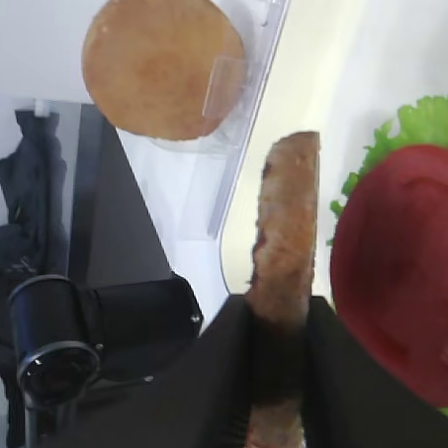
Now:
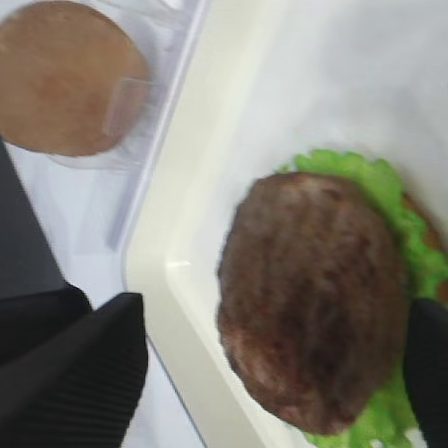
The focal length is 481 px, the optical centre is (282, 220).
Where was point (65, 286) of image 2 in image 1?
[172, 276]
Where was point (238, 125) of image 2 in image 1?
[336, 92]
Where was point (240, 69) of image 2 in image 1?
[338, 29]
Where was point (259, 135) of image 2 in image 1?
[358, 100]
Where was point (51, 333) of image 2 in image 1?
[157, 320]
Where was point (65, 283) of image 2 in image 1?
[172, 273]
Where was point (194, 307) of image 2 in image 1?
hidden
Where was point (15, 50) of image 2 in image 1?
[117, 33]
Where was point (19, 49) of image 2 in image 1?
[121, 32]
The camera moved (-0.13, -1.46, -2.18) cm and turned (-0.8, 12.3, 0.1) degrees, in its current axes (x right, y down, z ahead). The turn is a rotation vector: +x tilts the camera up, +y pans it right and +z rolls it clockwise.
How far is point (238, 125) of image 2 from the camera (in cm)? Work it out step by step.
In image 1: (336, 92)
Lens distortion: small
Corrected for the turn = (336, 92) rotated by (0.8, -12.3, -0.1) degrees = (232, 85)
Parallax in y = 85 - 125 = -40 px
Pixels from centre = 85 - 220 = -135 px
Depth = (focal length * move down - pixels from centre * move ahead) / parallax = (481 * (-1.46) - (-135) * (-2.18)) / (-40) = (-702.26 - 294.3) / (-40) = -996.56 / (-40) = 24.9 cm
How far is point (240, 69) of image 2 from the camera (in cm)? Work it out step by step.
In image 1: (338, 29)
Lens distortion: small
Corrected for the turn = (338, 29) rotated by (0.8, -12.3, -0.1) degrees = (234, 22)
Parallax in y = 22 - 69 = -47 px
Pixels from centre = 22 - 220 = -198 px
Depth = (focal length * move down - pixels from centre * move ahead) / parallax = (481 * (-1.46) - (-198) * (-2.18)) / (-47) = (-702.26 - 431.64) / (-47) = -1133.9 / (-47) = 24.1 cm
